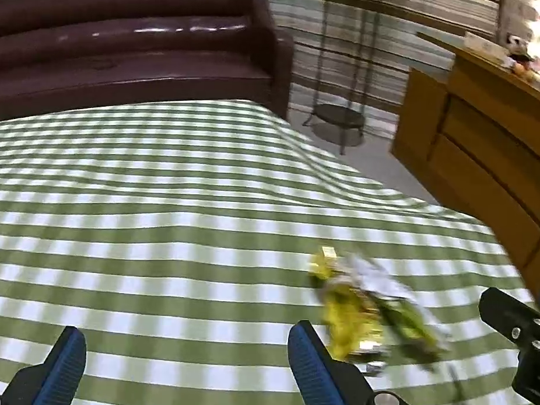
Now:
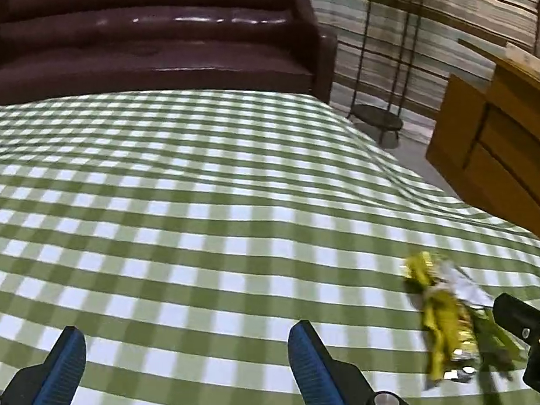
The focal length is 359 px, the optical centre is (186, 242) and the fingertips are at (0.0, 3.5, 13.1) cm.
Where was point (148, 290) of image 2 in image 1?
[101, 300]
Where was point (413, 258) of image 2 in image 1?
[318, 253]
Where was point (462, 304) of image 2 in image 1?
[368, 296]
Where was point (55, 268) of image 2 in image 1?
[11, 284]
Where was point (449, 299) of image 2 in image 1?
[350, 291]
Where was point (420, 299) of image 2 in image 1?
[322, 293]
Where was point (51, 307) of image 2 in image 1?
[13, 321]
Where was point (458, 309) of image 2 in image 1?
[361, 300]
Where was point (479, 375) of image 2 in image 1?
[390, 369]
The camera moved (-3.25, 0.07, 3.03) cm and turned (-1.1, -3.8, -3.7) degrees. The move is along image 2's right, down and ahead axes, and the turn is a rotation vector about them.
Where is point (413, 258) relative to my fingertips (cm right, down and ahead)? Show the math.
In image 1: (318, 253)
Lens distortion: too large to triangulate
Depth by eye ≈ 19.2 cm
Right of the camera ≈ 14.3 cm
Down from the camera ≈ 1.0 cm
Offset = (right, down, depth) - fingertips = (14.3, 1.0, 19.2) - (0.0, 3.5, 13.1) = (14.3, -2.5, 6.1) cm
Between the fingers? no
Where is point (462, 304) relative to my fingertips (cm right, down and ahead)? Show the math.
In image 1: (368, 296)
Lens distortion: too large to triangulate
Depth by eye ≈ 16.4 cm
Right of the camera ≈ 16.4 cm
Down from the camera ≈ 3.7 cm
Offset = (right, down, depth) - fingertips = (16.4, 3.7, 16.4) - (0.0, 3.5, 13.1) = (16.4, 0.2, 3.3) cm
Between the fingers? no
